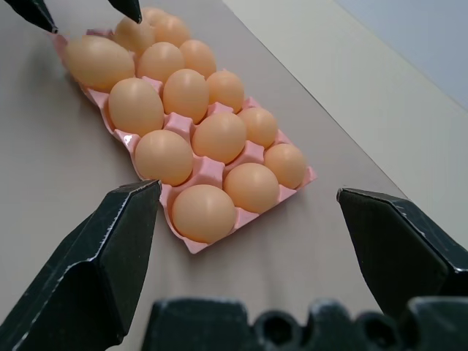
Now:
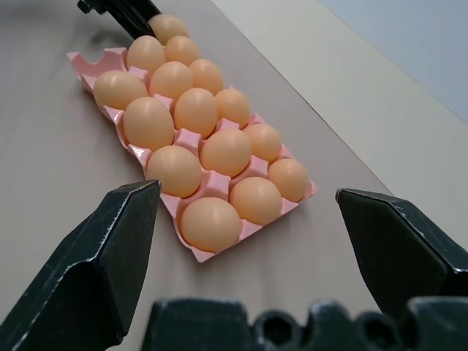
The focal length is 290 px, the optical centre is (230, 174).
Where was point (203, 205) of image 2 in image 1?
[196, 193]
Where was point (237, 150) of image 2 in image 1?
[231, 134]
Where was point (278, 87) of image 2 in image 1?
[273, 71]
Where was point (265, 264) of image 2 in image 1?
[262, 254]
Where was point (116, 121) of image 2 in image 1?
[101, 105]
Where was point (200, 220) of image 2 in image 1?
[192, 209]
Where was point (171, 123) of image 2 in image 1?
[160, 107]
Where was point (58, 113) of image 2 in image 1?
[38, 98]
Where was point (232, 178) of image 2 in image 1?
[226, 164]
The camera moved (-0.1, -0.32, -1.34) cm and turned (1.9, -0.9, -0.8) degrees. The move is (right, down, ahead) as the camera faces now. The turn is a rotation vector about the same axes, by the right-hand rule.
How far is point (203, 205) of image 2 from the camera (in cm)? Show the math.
In image 1: (196, 193)
Lens distortion: small
With the camera's turn undone = (196, 193) rotated by (-1.9, 0.9, 0.8) degrees = (200, 202)
Parallax in x = 200 - 203 = -3 px, too small to triangulate
Estimated depth ≈ 20.3 cm
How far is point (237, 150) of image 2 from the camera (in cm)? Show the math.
In image 1: (231, 134)
Lens distortion: small
With the camera's turn undone = (231, 134) rotated by (-1.9, 0.9, 0.8) degrees = (236, 144)
Parallax in y = 144 - 150 = -6 px, too small to triangulate
Estimated depth ≈ 24.2 cm
